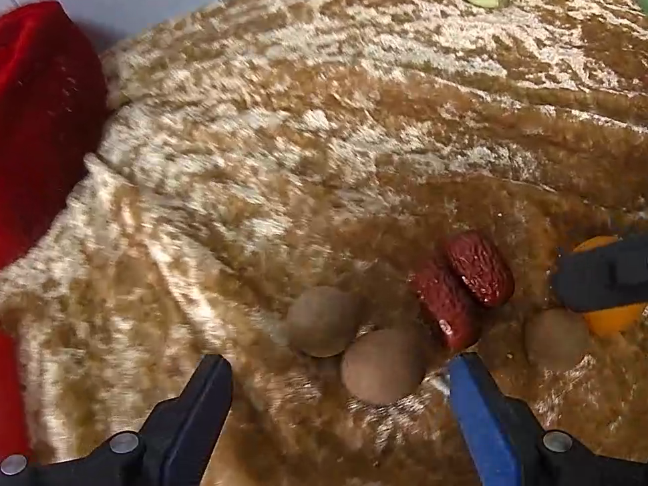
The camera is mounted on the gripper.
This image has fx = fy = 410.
[request] Does a 1 cm opening suffice to grasp the small round brown fruit located at (325, 316) across its width? Answer yes or no.
[reply] No
[request] Depth reading at the small round brown fruit located at (325, 316)? Measure in centimetres.
[reply] Depth: 12.5 cm.
[request] How much distance separates the camera from the red velvet pouch? Measure in centimetres.
[reply] Maybe 14.1 cm.
[request] What is the distance between the red velvet pouch located at (10, 165) and the small round brown fruit located at (325, 316), measured point to point? Measure in centimetres.
[reply] They're about 15.9 cm apart.
